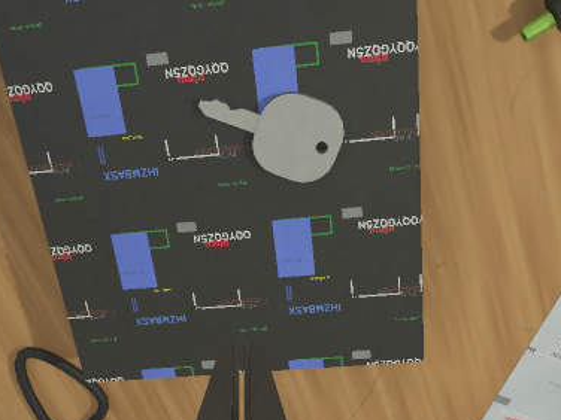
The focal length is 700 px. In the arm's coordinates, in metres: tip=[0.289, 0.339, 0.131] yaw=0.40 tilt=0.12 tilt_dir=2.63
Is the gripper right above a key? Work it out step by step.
Key: pixel (287, 133)
Spot straight below the gripper: (266, 185)
Error right in the image ≈ 0.006 m
Error up in the image ≈ 0.019 m
Image right, in the arm's axes = (cos(yaw), sin(yaw)) = (cos(0.40), sin(0.40)) = (0.921, 0.389)
Image up, in the arm's axes = (-sin(yaw), cos(yaw)) = (-0.389, 0.921)
Move = error right · image right + error up · image up = 0.006 · (0.921, 0.389) + 0.019 · (-0.389, 0.921) = (-0.002, 0.020) m
Target = tip + move = (0.289, 0.339) + (-0.002, 0.020) = (0.287, 0.359) m
Distance to move = √((-0.002)² + 0.020²) = 0.02010 m
Lined up (within 0.02 m)? 0.02010 ≥ 0.02, so no
